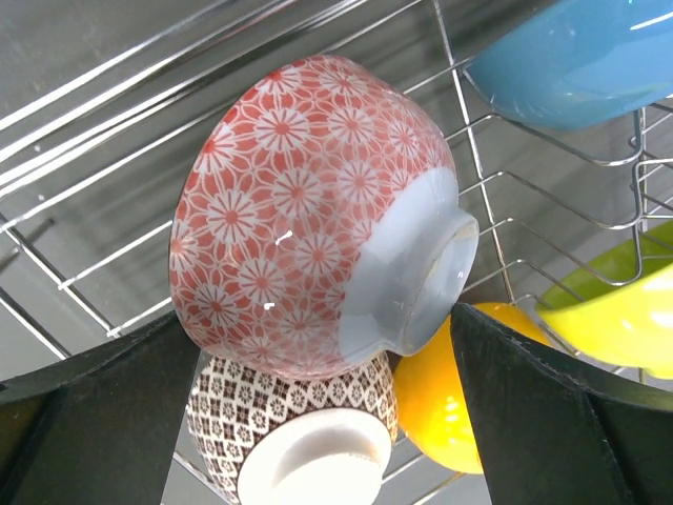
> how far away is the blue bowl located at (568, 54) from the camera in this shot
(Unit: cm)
I'd estimate 13.3 cm.
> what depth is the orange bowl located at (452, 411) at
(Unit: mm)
Maybe 216 mm.
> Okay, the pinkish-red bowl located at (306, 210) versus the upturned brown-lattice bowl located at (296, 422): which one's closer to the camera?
Looks like the pinkish-red bowl.
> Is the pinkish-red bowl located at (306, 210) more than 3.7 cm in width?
Yes.
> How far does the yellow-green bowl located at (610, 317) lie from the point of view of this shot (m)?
Roughly 0.193 m.
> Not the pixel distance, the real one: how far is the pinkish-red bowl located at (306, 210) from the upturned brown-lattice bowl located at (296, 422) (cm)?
roughly 10.8 cm
